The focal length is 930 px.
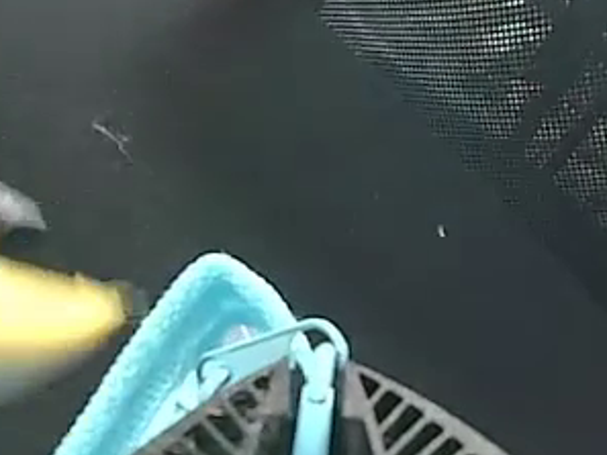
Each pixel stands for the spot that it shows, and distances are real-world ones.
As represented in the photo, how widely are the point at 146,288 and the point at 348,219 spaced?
0.12 meters

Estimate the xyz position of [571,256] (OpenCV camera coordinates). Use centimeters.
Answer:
(16.4, 1.8, 55.8)

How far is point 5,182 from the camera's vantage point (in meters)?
0.42

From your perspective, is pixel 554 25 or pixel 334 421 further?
pixel 554 25

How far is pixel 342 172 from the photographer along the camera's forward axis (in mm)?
508

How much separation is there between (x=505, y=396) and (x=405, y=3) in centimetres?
24.9

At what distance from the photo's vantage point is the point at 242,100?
51.4 centimetres

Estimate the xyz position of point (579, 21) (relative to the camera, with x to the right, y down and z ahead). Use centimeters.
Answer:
(14.3, -10.7, 46.9)

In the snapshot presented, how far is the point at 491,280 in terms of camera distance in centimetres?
49.3

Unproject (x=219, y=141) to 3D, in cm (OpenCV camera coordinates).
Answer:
(-4.3, -4.5, 48.8)

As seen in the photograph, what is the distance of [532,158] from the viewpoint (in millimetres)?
542

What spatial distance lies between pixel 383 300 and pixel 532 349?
0.08 metres

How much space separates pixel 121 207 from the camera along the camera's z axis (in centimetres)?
43.7

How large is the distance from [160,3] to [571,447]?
333mm

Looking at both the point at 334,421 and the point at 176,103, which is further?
the point at 176,103

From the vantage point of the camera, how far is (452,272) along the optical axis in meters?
0.49

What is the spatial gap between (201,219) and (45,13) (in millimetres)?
150

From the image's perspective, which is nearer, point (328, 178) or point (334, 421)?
point (334, 421)

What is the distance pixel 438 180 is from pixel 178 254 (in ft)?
0.57

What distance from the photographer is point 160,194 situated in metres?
0.45

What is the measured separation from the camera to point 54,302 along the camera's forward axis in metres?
0.22
